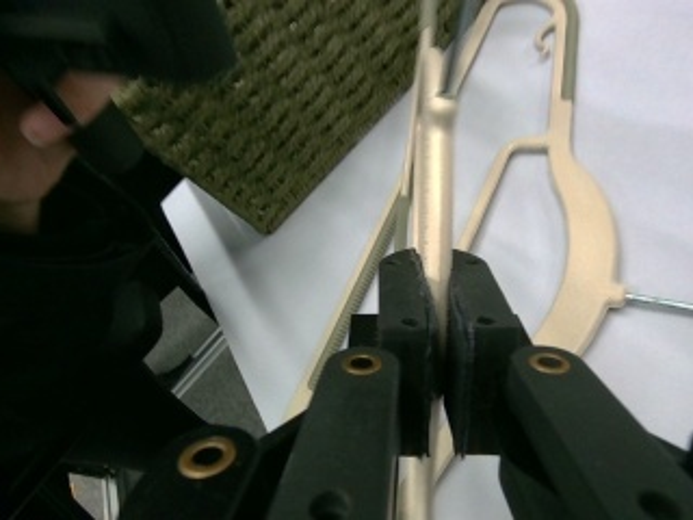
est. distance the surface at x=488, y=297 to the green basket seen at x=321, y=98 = 9.3 in
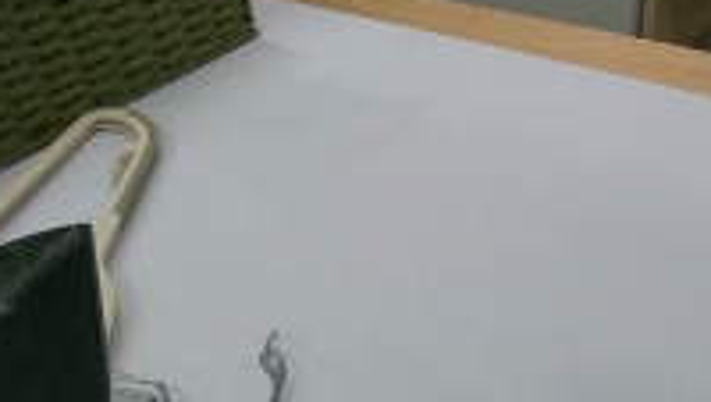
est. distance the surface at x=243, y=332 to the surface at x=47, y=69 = 9.6 in
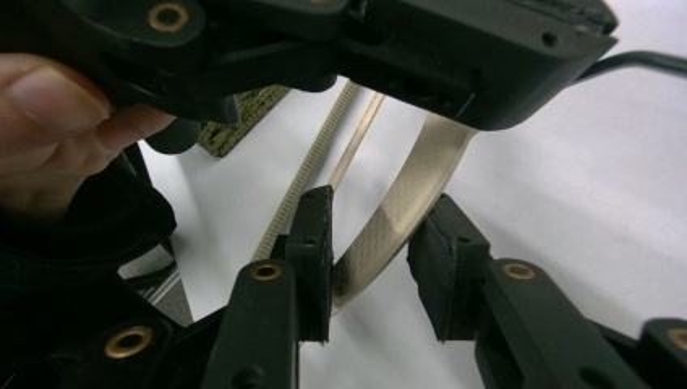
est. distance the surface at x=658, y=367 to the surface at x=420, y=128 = 5.2 in
